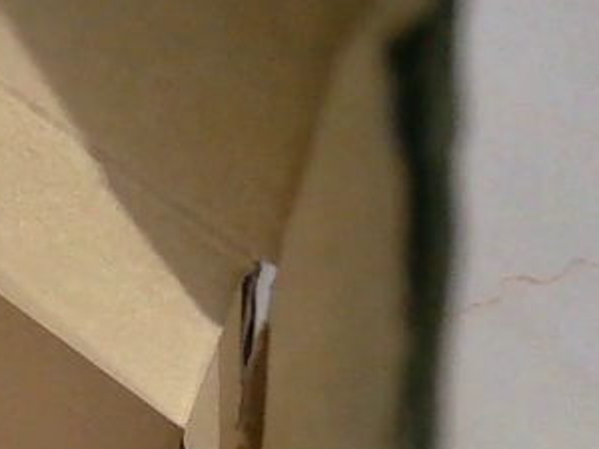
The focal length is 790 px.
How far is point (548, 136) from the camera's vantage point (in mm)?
254

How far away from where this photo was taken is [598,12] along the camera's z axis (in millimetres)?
256

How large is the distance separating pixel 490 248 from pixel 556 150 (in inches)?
1.44

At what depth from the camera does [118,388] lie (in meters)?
0.252

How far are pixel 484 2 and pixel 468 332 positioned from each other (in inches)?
4.09

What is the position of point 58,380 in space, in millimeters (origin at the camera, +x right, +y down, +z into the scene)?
(-81, 52, 255)

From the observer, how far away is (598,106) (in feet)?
0.834

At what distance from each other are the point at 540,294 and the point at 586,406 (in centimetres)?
3.7

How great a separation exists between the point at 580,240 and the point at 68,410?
17.3 centimetres

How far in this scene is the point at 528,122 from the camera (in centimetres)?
25.4

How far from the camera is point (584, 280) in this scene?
0.252m

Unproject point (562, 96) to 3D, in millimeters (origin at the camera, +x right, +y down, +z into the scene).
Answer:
(81, -40, 255)

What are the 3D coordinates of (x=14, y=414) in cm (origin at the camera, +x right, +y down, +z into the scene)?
(-9.6, 6.4, 25.5)

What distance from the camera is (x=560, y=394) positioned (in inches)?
9.85

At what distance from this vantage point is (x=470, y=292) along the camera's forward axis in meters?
0.252

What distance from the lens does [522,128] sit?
0.254 meters
